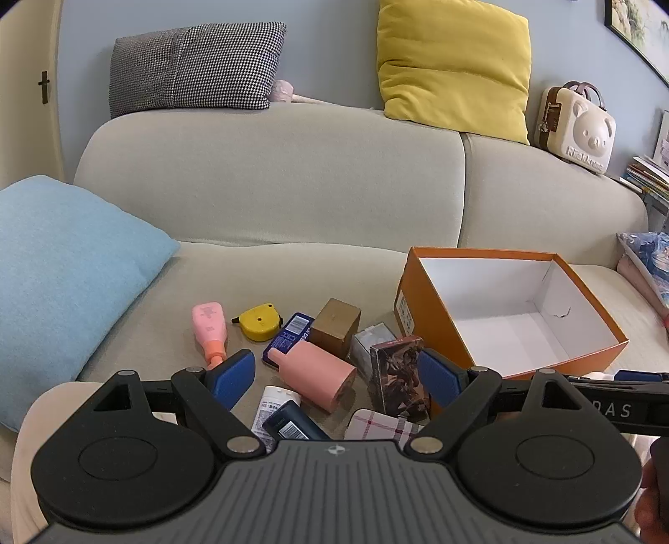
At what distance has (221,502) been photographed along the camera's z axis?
0.044m

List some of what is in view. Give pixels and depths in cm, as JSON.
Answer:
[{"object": "sofa", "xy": [268, 260], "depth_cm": 54.9}, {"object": "pink tube", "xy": [210, 331], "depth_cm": 35.5}]

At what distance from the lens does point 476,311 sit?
483mm

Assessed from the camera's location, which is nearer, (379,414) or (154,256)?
(379,414)

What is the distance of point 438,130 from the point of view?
1.995 ft

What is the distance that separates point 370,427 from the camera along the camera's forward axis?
0.303m

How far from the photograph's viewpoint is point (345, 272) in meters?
0.543

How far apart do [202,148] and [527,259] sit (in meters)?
0.622

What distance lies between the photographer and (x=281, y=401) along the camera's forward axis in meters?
0.319

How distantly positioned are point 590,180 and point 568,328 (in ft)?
2.188

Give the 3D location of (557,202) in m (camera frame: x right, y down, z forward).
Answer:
(0.631, -0.247, 0.691)

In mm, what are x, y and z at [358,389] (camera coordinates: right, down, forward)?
(32, 120, 368)

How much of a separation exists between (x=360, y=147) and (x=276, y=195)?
0.635 ft

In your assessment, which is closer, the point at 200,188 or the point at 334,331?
the point at 334,331

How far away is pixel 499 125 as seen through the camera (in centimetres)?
62.8

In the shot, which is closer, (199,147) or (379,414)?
(379,414)

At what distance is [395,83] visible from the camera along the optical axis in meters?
0.570

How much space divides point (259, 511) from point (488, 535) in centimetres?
4.0
